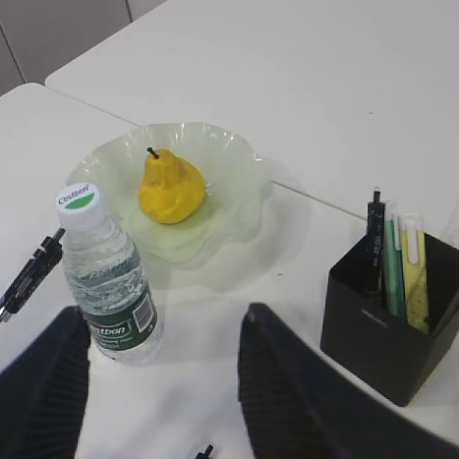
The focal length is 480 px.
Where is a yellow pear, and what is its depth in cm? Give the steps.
Position in the image: (173, 184)
Edges: (165, 222), (179, 157)
Span in the image = √((179 − 165)² + (222 − 157)²) = 66 px
Real span ≈ 7.1 cm
Distance from the camera = focal length × real span ÷ span in the image = 480 × 7.1 ÷ 66 = 51.6 cm
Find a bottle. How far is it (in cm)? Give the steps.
Position in the image: (102, 267)
Edges: (70, 287), (140, 263)
Span in the image = √((140 − 70)² + (287 − 263)²) = 74 px
Real span ≈ 5.3 cm
Distance from the camera = focal length × real span ÷ span in the image = 480 × 5.3 ÷ 74 = 34.4 cm
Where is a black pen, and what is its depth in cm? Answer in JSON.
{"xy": [375, 208], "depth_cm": 34.1}
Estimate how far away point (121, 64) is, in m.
0.839
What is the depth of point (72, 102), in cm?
76.8
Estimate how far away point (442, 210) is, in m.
0.488
